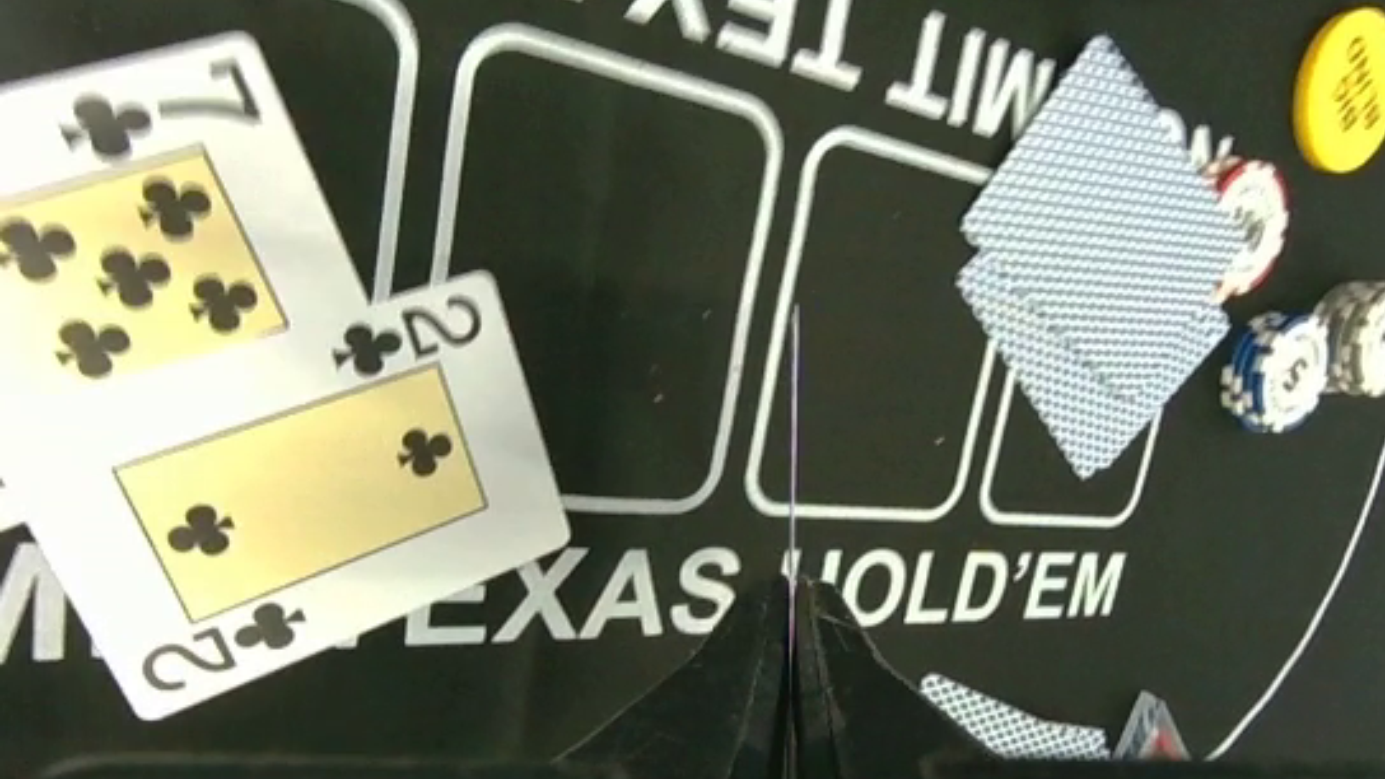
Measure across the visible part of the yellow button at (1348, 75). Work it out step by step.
Real size ≈ 5.2 cm
Edges: (1340, 175), (1355, 8)
Apparent size = √((1355 - 1340)² + (175 - 8)²) = 168 px
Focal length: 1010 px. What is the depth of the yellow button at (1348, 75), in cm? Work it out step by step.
Distance = focal length · real size / apparent size = 1010 · 5.2 / 168 = 31.3 cm
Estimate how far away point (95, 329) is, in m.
0.165
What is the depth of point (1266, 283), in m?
0.335
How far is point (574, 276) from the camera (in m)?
0.207
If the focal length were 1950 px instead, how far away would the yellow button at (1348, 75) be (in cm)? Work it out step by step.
Distance = focal length · real size / apparent size = 1950 · 5.2 / 168 = 60.4 cm
